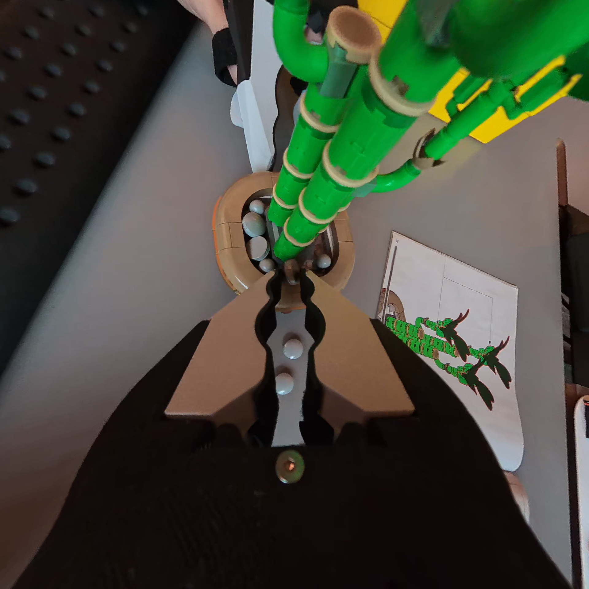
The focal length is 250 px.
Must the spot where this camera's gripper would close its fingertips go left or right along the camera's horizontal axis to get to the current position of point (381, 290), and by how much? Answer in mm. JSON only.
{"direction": "right", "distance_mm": 86}

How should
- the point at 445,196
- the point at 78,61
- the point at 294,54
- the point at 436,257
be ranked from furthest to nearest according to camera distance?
the point at 445,196 → the point at 436,257 → the point at 78,61 → the point at 294,54

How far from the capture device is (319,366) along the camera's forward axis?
7.7cm

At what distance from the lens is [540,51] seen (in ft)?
0.10

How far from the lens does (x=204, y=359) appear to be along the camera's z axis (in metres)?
0.08

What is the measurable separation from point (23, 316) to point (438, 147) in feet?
0.77

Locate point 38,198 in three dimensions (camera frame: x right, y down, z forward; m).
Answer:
(-0.158, -0.059, 0.153)

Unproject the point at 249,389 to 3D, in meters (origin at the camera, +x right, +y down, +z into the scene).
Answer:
(-0.013, 0.027, 0.070)

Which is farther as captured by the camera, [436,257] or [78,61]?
[436,257]

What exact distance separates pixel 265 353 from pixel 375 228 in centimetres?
21.3

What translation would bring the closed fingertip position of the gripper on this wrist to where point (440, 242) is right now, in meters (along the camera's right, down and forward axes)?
(0.164, -0.044, 0.121)

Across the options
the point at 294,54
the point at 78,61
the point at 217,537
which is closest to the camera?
the point at 217,537

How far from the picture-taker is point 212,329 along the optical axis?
9.2cm

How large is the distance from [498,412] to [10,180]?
42.7cm

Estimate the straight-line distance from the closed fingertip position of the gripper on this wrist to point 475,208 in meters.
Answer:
0.28

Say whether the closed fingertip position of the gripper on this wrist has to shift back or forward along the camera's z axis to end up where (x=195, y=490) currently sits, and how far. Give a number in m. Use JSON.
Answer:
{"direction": "back", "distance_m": 0.106}

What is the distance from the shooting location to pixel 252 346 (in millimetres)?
84

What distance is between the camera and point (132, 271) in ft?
0.59

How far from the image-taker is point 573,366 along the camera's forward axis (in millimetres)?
300

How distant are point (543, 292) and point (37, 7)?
0.55 metres

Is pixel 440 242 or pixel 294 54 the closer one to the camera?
pixel 294 54

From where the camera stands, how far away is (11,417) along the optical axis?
14.5 cm

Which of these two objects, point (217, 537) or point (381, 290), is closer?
point (217, 537)

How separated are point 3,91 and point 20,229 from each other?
0.09 m

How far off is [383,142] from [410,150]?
281mm

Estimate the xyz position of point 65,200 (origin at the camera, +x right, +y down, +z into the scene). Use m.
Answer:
(-0.149, -0.061, 0.160)

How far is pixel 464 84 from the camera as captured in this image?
7.7cm
